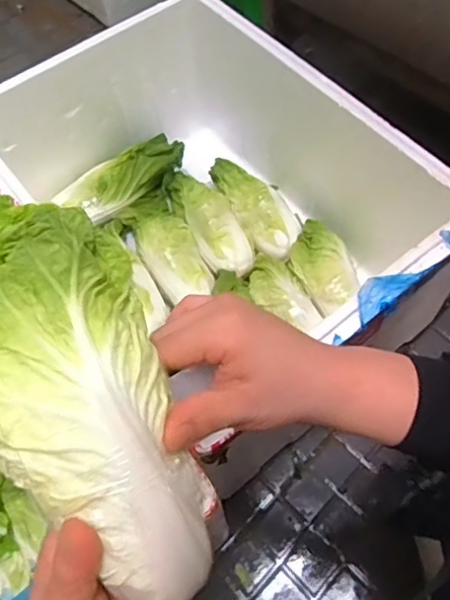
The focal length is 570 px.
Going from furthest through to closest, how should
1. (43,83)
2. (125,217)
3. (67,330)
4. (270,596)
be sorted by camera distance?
(125,217), (43,83), (270,596), (67,330)

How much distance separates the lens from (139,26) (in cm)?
87.3

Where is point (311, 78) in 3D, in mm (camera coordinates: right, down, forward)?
(120, -308, 769)

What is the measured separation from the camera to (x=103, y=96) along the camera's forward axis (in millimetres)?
922

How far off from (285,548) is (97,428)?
2.045ft

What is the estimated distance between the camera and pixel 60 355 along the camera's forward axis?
26.5 cm

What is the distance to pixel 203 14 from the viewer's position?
0.848 metres

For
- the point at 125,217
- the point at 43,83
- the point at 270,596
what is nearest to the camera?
the point at 270,596

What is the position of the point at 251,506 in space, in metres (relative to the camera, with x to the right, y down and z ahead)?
(0.037, 0.291, 0.827)

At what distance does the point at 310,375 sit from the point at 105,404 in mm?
123

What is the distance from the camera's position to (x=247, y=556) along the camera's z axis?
2.623 feet

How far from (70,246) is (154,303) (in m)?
0.604

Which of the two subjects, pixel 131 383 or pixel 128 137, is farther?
pixel 128 137

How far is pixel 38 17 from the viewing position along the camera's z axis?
1.361 metres

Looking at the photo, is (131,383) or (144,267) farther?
(144,267)

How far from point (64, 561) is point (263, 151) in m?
0.835

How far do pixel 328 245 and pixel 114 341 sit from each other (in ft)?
2.105

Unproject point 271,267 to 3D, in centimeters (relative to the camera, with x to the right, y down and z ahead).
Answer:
(7.3, -5.1, 88.3)

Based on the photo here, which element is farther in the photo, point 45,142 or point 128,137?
point 128,137

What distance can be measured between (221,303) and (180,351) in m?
0.042

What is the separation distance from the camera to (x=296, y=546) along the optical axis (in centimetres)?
80.4

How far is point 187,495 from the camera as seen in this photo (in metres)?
0.284

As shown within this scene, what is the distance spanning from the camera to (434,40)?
76.1cm
